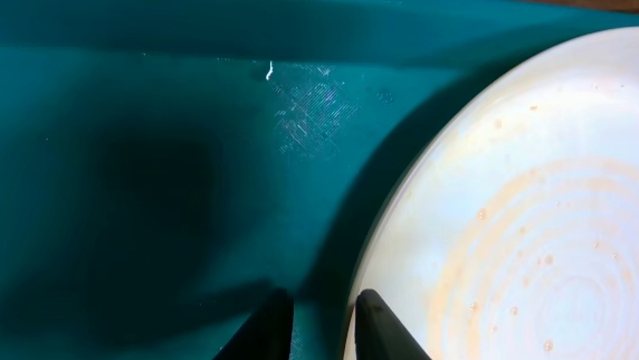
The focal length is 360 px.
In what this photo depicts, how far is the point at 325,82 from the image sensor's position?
10.0 centimetres

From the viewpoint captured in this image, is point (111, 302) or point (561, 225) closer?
point (111, 302)

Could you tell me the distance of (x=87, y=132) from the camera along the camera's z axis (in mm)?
88

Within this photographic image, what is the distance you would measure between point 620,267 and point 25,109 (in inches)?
7.56

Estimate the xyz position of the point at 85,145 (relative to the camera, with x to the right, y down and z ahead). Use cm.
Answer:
(-5.7, -0.8, 8.8)

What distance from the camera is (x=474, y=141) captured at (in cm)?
10.7

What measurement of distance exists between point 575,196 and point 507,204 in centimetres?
2.8

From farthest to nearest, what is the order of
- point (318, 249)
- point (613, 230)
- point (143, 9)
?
1. point (613, 230)
2. point (318, 249)
3. point (143, 9)

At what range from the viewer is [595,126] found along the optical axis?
4.66 inches

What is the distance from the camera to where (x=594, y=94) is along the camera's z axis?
4.54 inches

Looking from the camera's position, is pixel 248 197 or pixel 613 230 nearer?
pixel 248 197

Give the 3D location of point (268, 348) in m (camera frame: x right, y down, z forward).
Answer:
(-0.009, 0.031, 0.066)

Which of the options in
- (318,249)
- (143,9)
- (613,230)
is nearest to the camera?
(143,9)

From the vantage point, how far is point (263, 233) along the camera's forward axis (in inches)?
3.97

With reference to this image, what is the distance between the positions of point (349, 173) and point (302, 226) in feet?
0.065

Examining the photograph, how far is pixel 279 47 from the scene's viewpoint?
94 mm

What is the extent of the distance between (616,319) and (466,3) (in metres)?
0.131

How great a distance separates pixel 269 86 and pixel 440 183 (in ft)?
0.184

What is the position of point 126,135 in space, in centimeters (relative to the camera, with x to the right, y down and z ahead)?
(-4.8, -1.1, 9.0)

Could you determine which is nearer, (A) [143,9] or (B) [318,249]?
(A) [143,9]

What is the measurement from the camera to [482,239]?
0.113 meters

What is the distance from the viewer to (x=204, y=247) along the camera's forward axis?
9.8cm

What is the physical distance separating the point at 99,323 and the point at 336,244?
6.6cm
